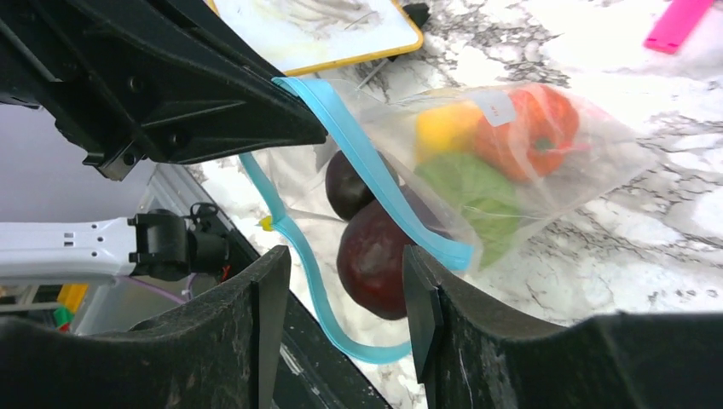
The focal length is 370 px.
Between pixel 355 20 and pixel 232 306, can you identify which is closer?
pixel 232 306

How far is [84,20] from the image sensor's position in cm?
13.2

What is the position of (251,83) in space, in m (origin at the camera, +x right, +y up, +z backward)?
(-0.046, 0.050, -0.148)

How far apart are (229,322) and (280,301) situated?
4.6 cm

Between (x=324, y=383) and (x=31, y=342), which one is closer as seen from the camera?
(x=31, y=342)

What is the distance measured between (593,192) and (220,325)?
0.35 m

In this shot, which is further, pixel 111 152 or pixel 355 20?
pixel 355 20

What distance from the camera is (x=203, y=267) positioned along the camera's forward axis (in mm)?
542

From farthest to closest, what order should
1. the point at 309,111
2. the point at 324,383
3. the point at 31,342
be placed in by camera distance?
the point at 324,383 > the point at 309,111 > the point at 31,342

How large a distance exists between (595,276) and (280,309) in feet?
0.98

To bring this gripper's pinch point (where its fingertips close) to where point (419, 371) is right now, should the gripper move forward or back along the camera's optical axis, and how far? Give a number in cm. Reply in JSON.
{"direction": "back", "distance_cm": 4.1}

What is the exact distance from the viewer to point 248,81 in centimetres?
14.8

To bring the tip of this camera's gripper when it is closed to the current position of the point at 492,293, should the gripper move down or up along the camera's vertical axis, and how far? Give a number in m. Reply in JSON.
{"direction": "down", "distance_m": 0.067}

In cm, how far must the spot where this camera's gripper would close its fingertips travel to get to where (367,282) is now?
8.6

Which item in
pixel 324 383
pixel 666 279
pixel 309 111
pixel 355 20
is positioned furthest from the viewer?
pixel 324 383

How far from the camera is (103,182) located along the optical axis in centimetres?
68.7

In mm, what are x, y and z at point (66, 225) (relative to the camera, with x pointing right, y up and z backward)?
(-344, -21, -422)

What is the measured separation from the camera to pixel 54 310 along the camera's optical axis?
213.3 cm

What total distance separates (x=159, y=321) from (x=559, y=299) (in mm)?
341

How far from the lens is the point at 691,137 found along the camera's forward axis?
296mm

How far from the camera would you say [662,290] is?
292 mm

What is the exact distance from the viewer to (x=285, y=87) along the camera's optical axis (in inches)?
6.13

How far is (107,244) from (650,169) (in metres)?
0.57

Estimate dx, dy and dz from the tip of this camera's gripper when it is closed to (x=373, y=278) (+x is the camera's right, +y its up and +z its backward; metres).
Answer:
(0.013, -0.025, -0.078)

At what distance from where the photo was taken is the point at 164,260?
0.47 m

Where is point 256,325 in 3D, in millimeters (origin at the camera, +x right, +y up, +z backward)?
(-28, -31, -96)

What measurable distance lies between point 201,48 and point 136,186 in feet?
2.33
